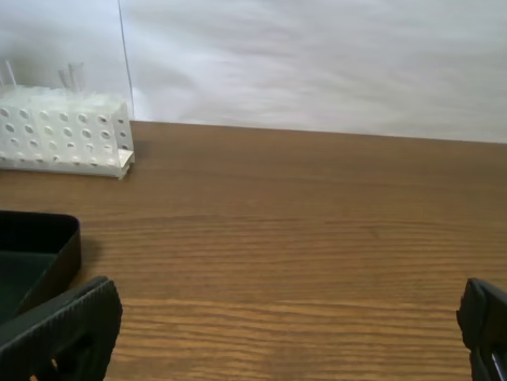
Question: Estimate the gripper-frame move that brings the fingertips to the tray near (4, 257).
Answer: Move the gripper 270 mm left, 138 mm down and 181 mm forward.

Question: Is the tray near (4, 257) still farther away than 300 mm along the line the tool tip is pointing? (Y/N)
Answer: N

